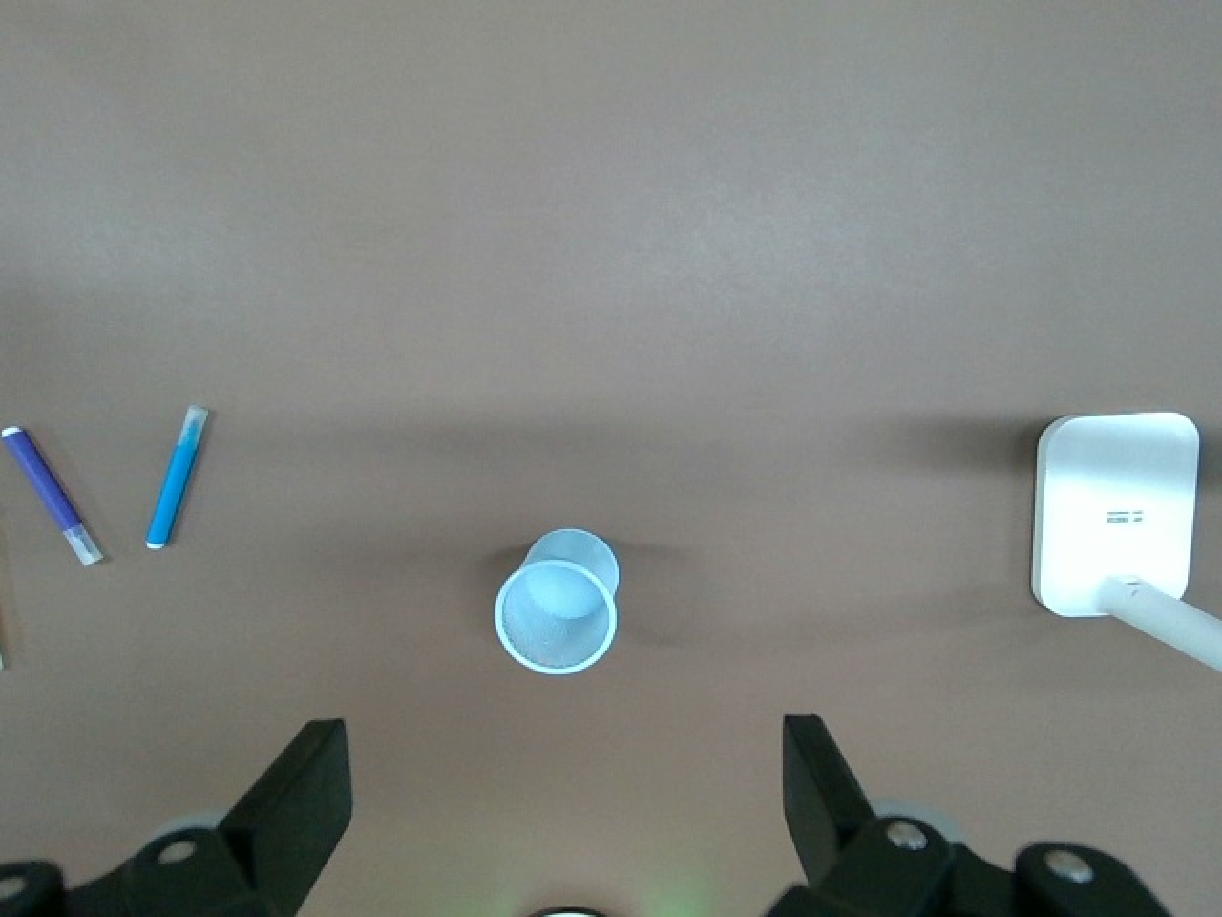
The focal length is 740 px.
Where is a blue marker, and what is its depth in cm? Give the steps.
Location: (193, 428)
Endpoints: (153, 549), (199, 408)
Apparent span = sqrt((199 - 153)^2 + (549 - 408)^2) = 148 px
Actual span: about 13.2 cm
Depth = focal length * actual span / apparent span = 740 * 13.2 / 148 = 66.0 cm
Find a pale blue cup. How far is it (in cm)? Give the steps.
Location: (558, 619)
Endpoints: (556, 532), (556, 673)
Apparent span = 673 - 532 = 141 px
Actual span: about 11.5 cm
Depth = focal length * actual span / apparent span = 740 * 11.5 / 141 = 60.4 cm
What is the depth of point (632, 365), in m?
0.601
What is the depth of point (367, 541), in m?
0.640
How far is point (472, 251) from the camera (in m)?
0.589
